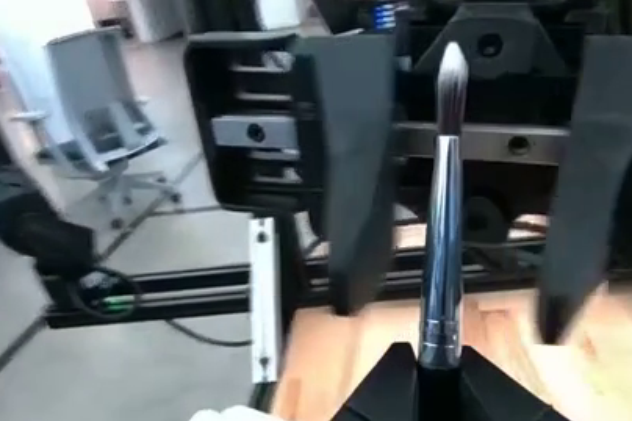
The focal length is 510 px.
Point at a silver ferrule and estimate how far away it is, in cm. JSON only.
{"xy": [440, 341], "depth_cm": 9.1}
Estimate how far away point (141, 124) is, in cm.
290.8
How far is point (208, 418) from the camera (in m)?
0.359
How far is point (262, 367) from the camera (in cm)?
45.1
